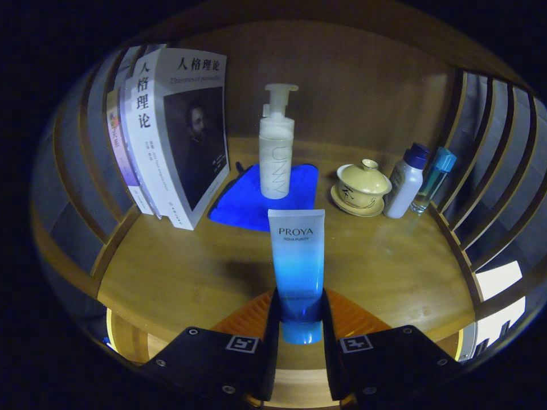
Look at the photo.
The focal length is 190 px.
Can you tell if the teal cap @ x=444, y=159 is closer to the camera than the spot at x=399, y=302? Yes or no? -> No.
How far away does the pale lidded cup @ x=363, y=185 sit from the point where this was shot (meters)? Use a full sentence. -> The pale lidded cup @ x=363, y=185 has a depth from the camera of 0.219 m.
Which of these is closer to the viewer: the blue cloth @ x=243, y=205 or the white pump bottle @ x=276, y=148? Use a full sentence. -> For the blue cloth @ x=243, y=205 versus the white pump bottle @ x=276, y=148, closer to the camera is the white pump bottle.
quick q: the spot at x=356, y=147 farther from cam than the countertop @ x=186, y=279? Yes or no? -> Yes.
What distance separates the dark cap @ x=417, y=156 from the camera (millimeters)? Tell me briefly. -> The dark cap @ x=417, y=156 sits 182 mm from the camera.
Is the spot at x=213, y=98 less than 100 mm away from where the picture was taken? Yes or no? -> No.
